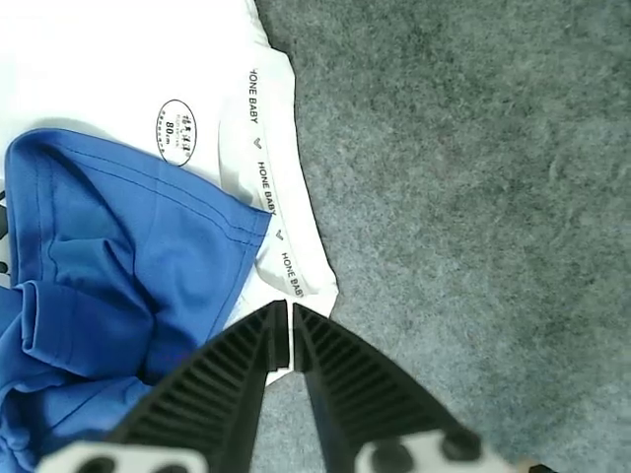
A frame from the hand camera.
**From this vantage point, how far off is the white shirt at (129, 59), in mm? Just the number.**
218

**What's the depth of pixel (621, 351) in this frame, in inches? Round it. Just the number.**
9

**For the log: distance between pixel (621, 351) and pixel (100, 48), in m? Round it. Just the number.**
0.31

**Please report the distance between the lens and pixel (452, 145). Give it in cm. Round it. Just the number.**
22

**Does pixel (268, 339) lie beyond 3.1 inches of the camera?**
yep

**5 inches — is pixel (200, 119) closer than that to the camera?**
nope

